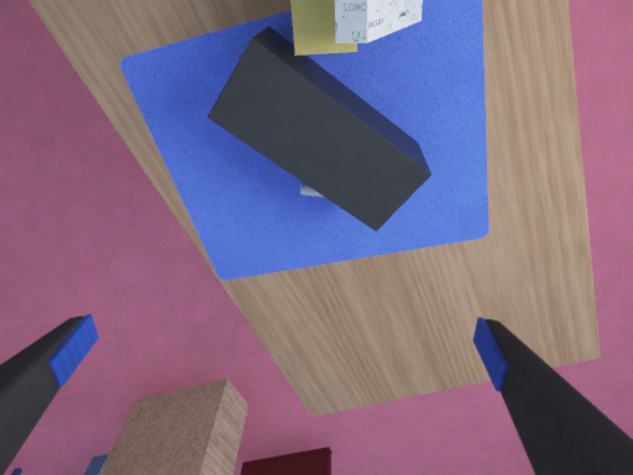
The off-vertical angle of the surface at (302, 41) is 90°.
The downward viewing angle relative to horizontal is 57°.
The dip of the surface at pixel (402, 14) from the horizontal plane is 66°.
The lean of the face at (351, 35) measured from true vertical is 66°.
